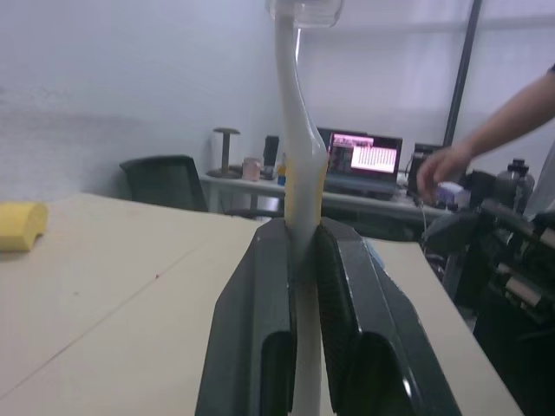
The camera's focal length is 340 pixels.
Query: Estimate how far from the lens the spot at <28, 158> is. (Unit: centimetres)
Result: Looking through the camera, the spot at <28, 158> is about 75.7 centimetres away.
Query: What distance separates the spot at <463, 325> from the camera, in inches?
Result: From the lens, the spot at <463, 325> is about 17.5 inches away.
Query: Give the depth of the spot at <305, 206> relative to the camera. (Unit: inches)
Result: The estimated depth of the spot at <305, 206> from the camera is 3.5 inches.
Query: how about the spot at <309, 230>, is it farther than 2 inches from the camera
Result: Yes.
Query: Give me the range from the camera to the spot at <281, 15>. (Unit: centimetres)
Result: The estimated depth of the spot at <281, 15> from the camera is 9.8 centimetres.
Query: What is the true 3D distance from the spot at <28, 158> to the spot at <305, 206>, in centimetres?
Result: The distance from the spot at <28, 158> to the spot at <305, 206> is 88.5 centimetres.
